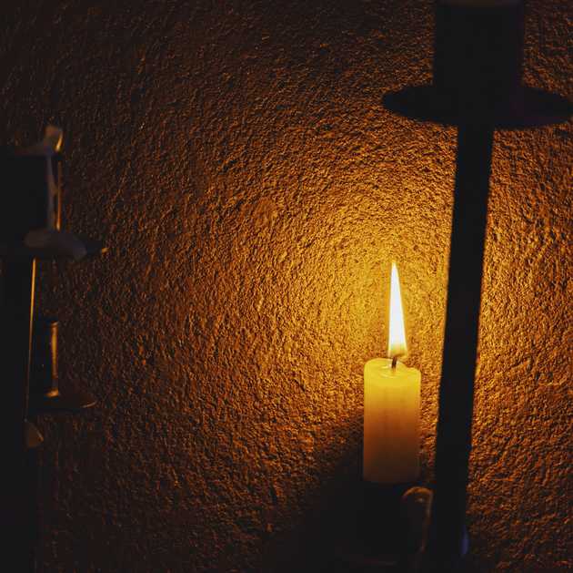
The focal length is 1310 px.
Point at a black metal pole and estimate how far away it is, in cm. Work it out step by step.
Position in the image: (459, 343)
Edge pixels: (445, 569), (477, 125)
Apparent size = √((477 − 445)² + (569 − 125)²) = 445 px
Real size ≈ 16.0 cm
Distance = focal length × real size ÷ apparent size = 1310 × 16.0 ÷ 445 = 47.1 cm
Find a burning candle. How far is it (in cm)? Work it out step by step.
Position in the image: (392, 405)
Edge pixels: (390, 482), (394, 263)
Apparent size = √((394 − 390)² + (482 − 263)²) = 219 px
Real size ≈ 8.7 cm
Distance = focal length × real size ÷ apparent size = 1310 × 8.7 ÷ 219 = 52.0 cm
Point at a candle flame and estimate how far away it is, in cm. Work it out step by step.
Position in the image: (396, 318)
Edge pixels: (394, 262), (397, 355)
Apparent size = √((397 − 394)² + (355 − 262)²) = 93 px
Real size ≈ 3.7 cm
Distance = focal length × real size ÷ apparent size = 1310 × 3.7 ÷ 93 = 52.1 cm
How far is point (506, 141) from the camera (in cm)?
54.2
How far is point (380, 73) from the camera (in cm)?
53.8
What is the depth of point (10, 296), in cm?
46.1
